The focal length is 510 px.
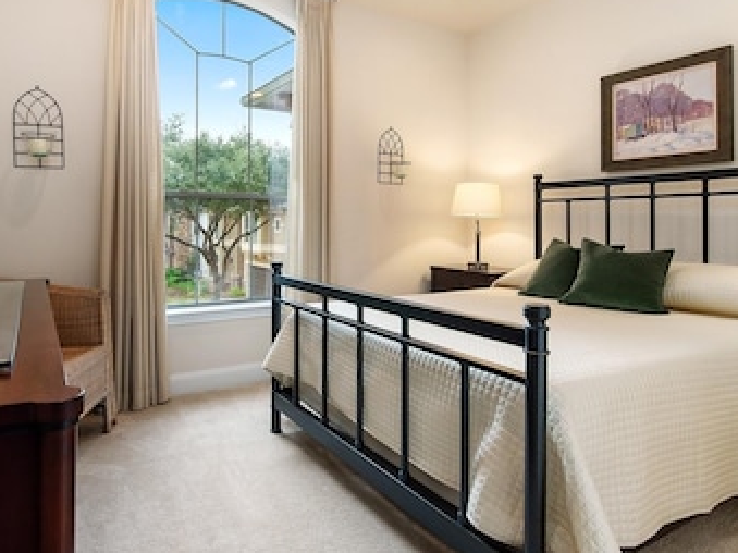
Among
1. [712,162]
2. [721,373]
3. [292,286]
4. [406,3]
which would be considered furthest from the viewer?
[406,3]

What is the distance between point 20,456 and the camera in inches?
23.4

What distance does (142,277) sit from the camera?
2.86m

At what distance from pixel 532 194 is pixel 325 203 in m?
1.61

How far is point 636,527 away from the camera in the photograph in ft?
5.19

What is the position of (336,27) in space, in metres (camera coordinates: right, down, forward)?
(-0.27, -1.88, 3.65)

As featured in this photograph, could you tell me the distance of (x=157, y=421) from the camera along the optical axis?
277 cm

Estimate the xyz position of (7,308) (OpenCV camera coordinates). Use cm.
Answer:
(-97, 8, 127)

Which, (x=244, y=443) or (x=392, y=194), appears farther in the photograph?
(x=392, y=194)

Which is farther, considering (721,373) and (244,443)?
(244,443)

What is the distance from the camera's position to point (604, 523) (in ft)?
4.46

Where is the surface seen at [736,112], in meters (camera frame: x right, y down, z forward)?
(1.98, -0.93, 3.02)

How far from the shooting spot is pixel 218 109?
332 centimetres

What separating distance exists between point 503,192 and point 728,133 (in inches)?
60.0

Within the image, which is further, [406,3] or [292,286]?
[406,3]

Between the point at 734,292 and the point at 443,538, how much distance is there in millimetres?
1756

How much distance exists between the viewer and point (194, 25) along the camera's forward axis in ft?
10.4

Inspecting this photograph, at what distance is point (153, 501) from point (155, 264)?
4.54 feet

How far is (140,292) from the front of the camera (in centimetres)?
285

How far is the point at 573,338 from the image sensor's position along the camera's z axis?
2.03m

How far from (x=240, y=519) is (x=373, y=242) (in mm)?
2421

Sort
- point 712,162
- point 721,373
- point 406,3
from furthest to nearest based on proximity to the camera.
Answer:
point 406,3
point 712,162
point 721,373

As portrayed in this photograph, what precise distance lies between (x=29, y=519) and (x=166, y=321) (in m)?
2.60
